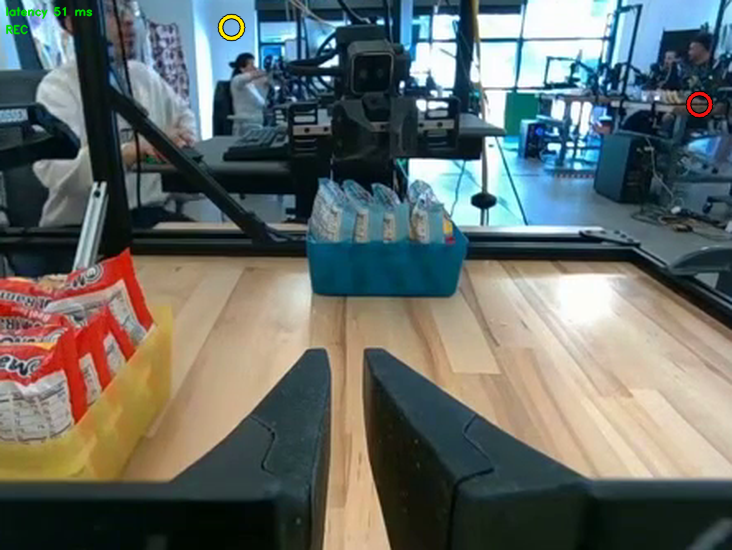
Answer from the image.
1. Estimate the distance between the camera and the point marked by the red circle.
Around 157.8 inches.
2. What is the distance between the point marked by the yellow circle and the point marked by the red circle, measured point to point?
Around 140.4 inches.
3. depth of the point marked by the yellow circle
Around 170.6 inches.
